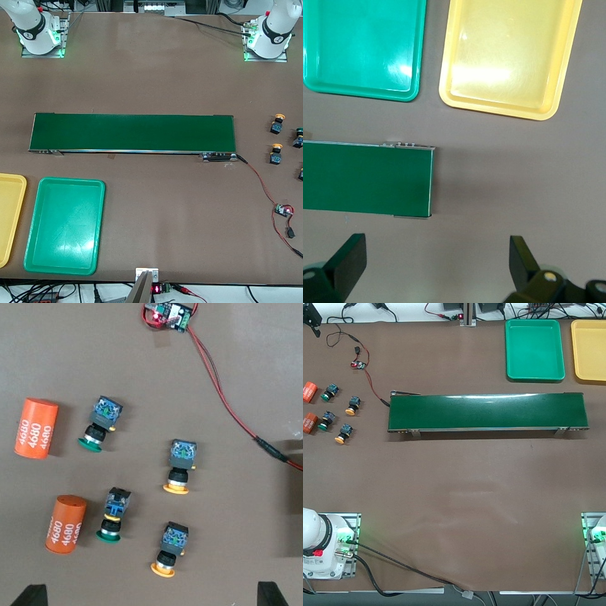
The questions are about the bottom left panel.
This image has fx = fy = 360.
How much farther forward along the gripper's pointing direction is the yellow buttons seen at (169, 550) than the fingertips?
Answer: 14.5 in
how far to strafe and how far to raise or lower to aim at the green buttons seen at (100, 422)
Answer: Left: 3.9 in / up: 3.2 in
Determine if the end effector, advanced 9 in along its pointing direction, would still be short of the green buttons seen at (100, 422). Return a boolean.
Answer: True
